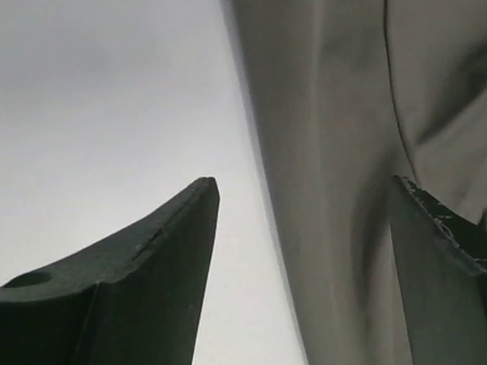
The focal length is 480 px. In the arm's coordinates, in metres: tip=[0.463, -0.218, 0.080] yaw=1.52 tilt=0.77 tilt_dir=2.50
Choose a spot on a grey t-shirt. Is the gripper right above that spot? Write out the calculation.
Grey t-shirt: at (402, 41)
Going straight down, the gripper lands at: (228, 136)
Offset right in the image ~ 0.087 m
Offset up in the image ~ 0.034 m
Image right, in the arm's axes = (cos(yaw), sin(yaw)) = (cos(1.52), sin(1.52)) = (0.051, 0.999)
Image up, in the arm's axes = (-sin(yaw), cos(yaw)) = (-0.999, 0.051)
Move = offset right * image right + offset up * image up = 0.087 * (0.051, 0.999) + 0.034 * (-0.999, 0.051) = (-0.030, 0.089) m
Target = tip + move = (0.463, -0.218) + (-0.030, 0.089) = (0.433, -0.129) m
Length of the move = sqrt((-0.030)**2 + 0.089**2) = 0.094 m
Lined up (within 0.02 m)? 0.094 >= 0.02, so no
